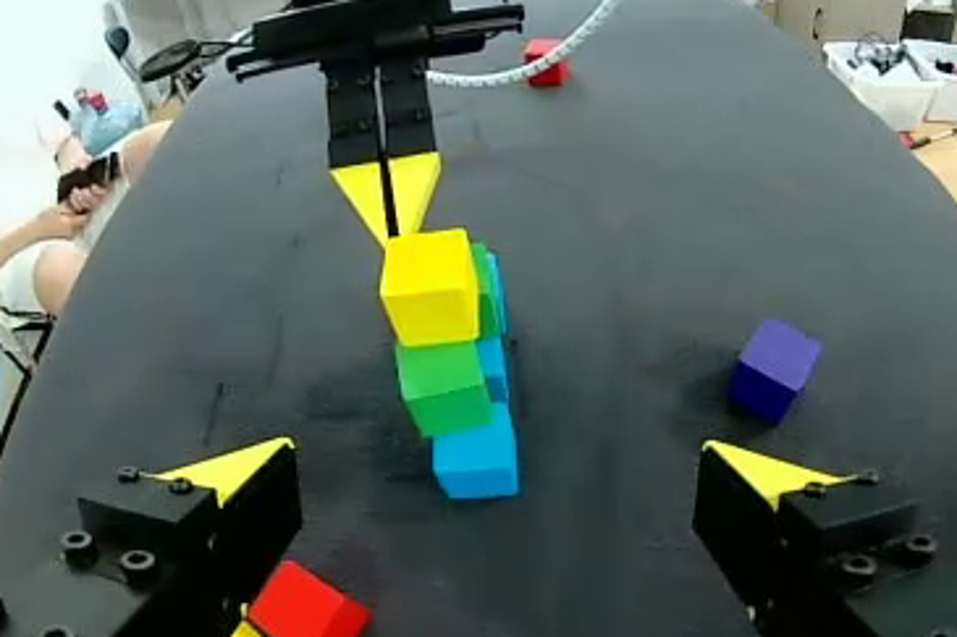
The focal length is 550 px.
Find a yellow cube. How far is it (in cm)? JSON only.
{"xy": [431, 287], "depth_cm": 18.8}
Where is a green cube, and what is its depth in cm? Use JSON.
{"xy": [444, 381], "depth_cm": 19.4}
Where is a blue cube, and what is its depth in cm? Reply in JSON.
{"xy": [478, 457], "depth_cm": 20.2}
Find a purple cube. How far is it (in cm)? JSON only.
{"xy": [774, 365], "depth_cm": 21.2}
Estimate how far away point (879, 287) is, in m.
0.265
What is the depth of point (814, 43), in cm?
172.0
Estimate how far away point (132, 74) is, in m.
2.171
